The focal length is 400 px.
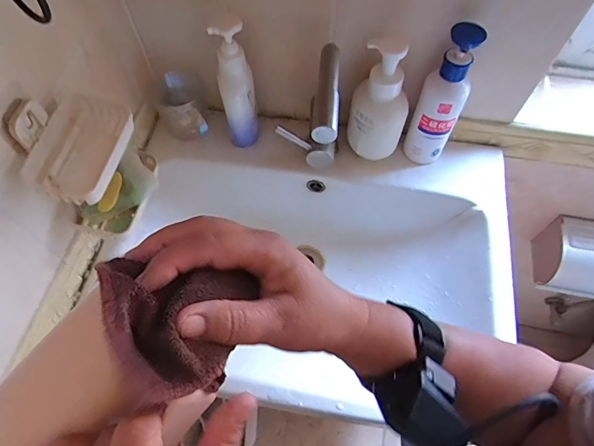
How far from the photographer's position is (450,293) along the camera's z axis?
62.2 cm

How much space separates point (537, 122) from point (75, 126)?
84.3 cm

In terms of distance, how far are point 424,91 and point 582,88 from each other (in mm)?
321

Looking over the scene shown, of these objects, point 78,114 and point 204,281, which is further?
point 78,114

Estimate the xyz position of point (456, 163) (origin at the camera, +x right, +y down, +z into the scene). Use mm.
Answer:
(255, -95, 650)

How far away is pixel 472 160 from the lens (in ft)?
2.151

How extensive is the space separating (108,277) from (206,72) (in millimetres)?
535

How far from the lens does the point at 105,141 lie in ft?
1.544

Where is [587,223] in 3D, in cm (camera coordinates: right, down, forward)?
(60.0, 0.1, 84.1)

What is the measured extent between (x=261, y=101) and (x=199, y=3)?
0.566 ft

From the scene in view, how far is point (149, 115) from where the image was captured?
2.230ft

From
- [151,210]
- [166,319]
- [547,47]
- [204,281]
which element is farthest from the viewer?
[151,210]

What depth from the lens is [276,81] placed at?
64.2cm

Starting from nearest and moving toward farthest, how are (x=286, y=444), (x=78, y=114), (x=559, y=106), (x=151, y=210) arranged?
(x=78, y=114)
(x=151, y=210)
(x=559, y=106)
(x=286, y=444)

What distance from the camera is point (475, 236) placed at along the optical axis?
630 millimetres

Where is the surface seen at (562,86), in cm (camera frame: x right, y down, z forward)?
(44.7, -23.0, 69.1)

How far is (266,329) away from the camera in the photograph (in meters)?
0.211

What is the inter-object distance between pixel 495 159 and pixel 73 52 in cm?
63.5

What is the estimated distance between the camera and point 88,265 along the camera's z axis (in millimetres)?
586

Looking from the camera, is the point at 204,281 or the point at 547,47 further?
the point at 547,47

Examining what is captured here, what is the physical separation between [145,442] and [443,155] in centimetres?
60.0

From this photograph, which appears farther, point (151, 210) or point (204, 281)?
point (151, 210)

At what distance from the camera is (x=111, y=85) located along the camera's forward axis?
0.576 meters
